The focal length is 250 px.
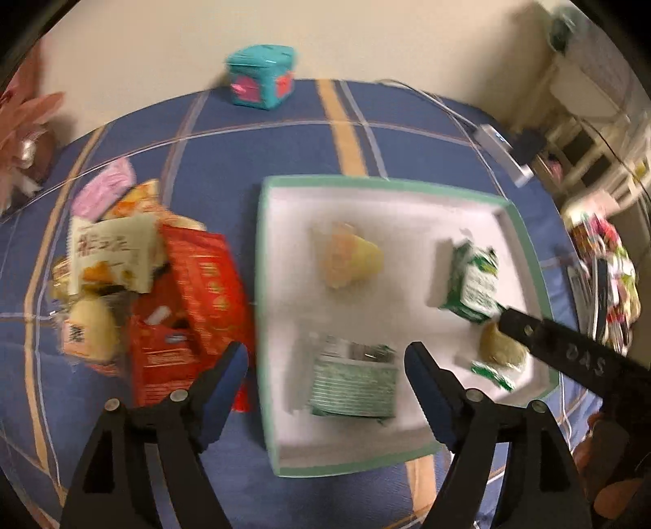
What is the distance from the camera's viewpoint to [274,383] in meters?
0.171

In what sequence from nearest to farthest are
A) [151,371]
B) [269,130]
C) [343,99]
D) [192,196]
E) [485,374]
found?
[151,371], [485,374], [192,196], [269,130], [343,99]

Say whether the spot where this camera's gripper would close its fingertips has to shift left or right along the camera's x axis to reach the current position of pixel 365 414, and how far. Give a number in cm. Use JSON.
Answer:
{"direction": "right", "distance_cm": 2.7}

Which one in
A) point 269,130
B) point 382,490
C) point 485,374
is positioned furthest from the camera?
point 269,130

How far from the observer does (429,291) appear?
0.213m

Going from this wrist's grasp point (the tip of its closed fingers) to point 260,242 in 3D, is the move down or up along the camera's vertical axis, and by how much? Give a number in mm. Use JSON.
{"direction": "up", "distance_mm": 62}

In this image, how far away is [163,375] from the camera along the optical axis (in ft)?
0.400

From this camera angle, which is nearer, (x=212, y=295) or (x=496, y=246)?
(x=212, y=295)

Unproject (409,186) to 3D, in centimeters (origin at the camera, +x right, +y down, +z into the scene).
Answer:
(8.4, -9.2, 22.7)

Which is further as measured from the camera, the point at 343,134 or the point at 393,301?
the point at 343,134

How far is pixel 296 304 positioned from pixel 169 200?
177mm

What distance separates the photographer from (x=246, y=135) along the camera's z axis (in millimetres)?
261

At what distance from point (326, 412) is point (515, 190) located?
41.6 centimetres

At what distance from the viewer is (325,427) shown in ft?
0.536

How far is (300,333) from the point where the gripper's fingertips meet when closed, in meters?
0.060

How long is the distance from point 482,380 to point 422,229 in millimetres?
161

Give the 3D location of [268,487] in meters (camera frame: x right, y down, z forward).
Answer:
(-0.043, 0.160, 0.140)

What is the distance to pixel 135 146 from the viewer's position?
0.246 metres

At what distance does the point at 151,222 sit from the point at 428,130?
38.3cm

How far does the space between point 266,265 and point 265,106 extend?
0.810 ft

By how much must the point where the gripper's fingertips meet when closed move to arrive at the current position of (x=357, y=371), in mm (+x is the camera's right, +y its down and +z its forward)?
(22, 25, 24)

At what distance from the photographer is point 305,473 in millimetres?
128

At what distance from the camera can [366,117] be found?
0.983ft

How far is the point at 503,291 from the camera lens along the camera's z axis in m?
0.224

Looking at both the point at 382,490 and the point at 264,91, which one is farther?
the point at 264,91

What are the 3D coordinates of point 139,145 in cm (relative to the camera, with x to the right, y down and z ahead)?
(-26.6, -19.3, 24.7)

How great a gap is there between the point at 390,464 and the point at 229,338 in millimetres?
140
